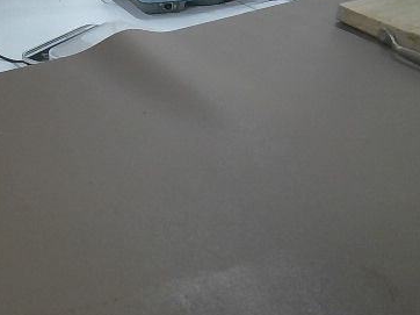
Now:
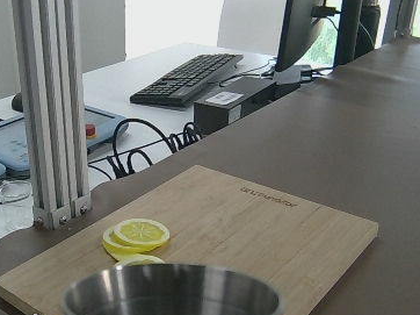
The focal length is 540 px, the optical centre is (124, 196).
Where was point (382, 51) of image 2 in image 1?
out of view
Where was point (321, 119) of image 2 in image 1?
out of view
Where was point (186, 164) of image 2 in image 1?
out of view
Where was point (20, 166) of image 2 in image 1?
out of view
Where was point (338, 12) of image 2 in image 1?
out of view
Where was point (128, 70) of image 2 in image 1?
out of view
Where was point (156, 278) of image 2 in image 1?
out of view
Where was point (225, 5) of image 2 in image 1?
out of view
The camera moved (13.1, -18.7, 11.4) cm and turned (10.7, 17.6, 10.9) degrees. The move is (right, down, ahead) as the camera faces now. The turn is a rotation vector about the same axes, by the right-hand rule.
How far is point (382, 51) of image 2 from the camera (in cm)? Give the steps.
Same point in image 1: out of view, so can't triangulate
Depth ≈ 129.3 cm
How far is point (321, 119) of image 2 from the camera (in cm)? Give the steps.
Same point in image 1: out of view, so can't triangulate
Depth ≈ 90.1 cm
